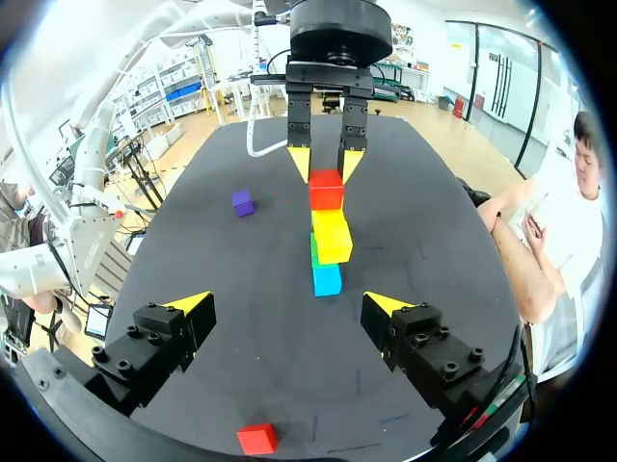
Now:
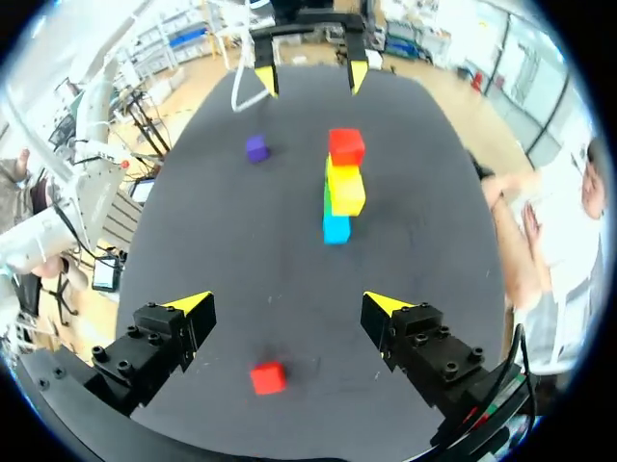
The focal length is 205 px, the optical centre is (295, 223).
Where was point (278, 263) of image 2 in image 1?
[266, 319]
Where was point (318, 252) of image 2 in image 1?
[307, 303]
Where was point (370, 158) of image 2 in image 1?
[358, 203]
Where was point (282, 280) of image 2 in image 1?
[272, 337]
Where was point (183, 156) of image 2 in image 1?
[173, 210]
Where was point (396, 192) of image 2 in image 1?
[389, 233]
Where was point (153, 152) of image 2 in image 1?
[150, 207]
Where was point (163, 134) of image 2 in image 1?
[160, 189]
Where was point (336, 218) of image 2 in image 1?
[325, 268]
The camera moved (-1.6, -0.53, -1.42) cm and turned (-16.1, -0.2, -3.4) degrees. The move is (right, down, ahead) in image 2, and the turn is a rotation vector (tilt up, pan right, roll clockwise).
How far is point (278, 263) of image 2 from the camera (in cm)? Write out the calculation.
Same point in image 1: (266, 319)
Lens distortion: too large to triangulate
Estimated depth: about 25.7 cm
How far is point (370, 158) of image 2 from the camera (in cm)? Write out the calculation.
Same point in image 1: (358, 203)
Lens distortion: too large to triangulate
Estimated depth: about 32.4 cm
